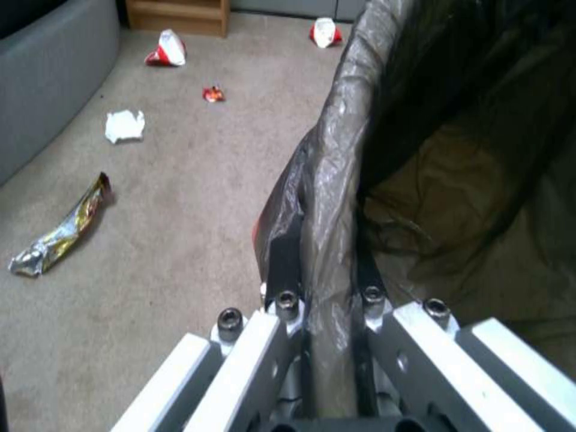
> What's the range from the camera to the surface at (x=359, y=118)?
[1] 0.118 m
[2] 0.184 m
[1] 0.118 m
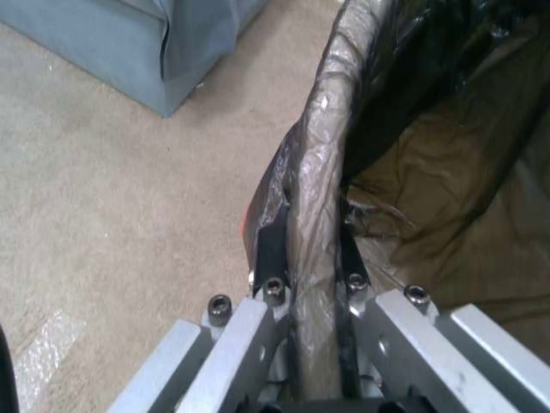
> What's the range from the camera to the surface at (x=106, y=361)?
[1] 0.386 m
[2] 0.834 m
[1] 0.386 m
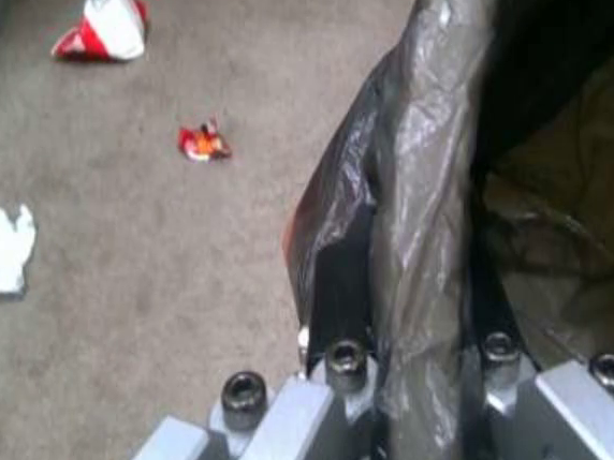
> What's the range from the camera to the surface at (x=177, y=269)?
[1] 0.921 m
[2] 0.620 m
[2] 0.620 m
